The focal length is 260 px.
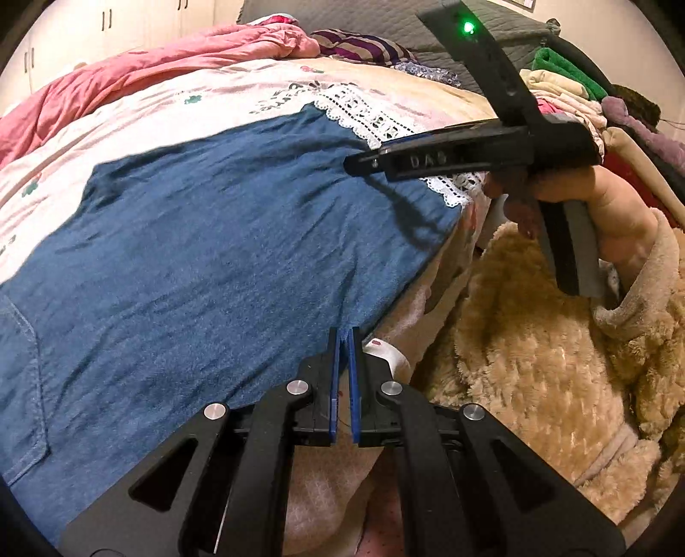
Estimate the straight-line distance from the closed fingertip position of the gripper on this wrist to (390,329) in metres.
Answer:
0.03

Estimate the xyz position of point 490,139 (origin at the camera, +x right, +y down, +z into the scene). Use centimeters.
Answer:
(7.0, -6.3, 9.8)

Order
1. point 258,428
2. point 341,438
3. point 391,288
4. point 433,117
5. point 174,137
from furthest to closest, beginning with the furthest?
point 433,117, point 174,137, point 391,288, point 341,438, point 258,428

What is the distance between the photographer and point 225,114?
10.78 inches

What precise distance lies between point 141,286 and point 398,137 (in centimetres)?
23.9

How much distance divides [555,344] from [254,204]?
22.5 cm

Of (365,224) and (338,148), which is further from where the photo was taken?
(338,148)

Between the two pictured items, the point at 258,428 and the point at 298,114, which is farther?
the point at 298,114

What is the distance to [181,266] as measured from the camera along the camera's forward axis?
0.359 ft

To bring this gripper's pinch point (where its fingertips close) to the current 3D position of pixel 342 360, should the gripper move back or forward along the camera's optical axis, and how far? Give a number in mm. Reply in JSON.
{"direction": "back", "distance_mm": 24}

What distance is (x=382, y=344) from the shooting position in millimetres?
132

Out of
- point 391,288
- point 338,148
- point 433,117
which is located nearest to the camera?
point 391,288

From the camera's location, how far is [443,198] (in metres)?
0.20

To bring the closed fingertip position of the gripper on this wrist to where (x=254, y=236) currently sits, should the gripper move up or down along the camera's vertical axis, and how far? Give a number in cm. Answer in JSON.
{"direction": "up", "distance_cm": 5.3}

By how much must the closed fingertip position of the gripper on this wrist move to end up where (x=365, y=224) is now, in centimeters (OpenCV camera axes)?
(1.5, -6.4, 2.8)

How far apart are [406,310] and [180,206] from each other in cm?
14.9

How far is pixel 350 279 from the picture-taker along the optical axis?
0.436ft

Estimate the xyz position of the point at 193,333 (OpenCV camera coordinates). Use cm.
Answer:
(-6.1, 2.5, 9.4)

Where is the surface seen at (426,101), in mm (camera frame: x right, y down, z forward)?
(169, -341, 425)

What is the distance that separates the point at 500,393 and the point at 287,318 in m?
0.17

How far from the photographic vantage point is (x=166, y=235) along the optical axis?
0.12 metres

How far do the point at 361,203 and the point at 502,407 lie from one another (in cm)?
18.3

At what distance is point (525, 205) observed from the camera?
0.449 ft

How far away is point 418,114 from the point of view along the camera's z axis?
0.34 meters

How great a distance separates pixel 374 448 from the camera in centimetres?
11.6

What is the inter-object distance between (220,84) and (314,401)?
20.61 inches

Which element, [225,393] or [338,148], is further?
[338,148]
